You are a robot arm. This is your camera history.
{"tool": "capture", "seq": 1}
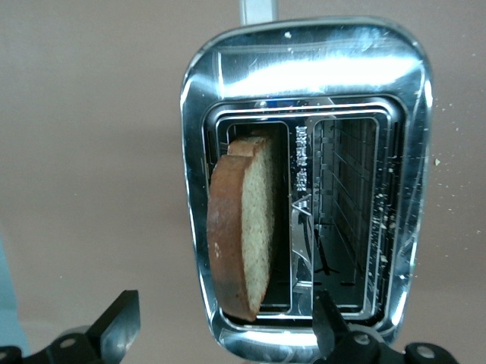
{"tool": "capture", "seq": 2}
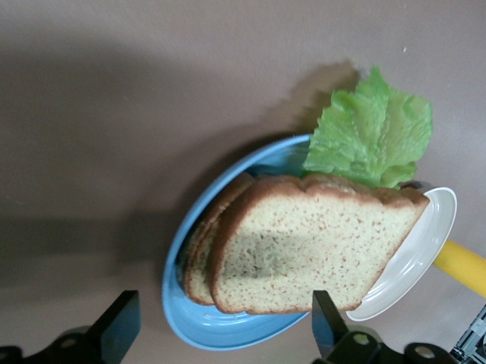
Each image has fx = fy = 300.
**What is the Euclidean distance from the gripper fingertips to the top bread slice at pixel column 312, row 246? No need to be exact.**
65mm.

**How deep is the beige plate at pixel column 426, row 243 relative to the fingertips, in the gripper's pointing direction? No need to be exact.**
253mm.

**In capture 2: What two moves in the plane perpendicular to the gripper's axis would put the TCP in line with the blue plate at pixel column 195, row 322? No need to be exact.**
Left by 29mm; down by 52mm.

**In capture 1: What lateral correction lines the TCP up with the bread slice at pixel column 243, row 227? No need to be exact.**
Right by 9mm.

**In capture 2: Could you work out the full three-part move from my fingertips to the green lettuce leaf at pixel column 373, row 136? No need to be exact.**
Right by 100mm; up by 92mm; forward by 49mm.

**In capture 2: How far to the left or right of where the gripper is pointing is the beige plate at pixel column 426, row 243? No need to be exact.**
Right by 270mm.

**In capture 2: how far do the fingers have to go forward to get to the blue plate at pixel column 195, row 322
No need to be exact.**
62mm.

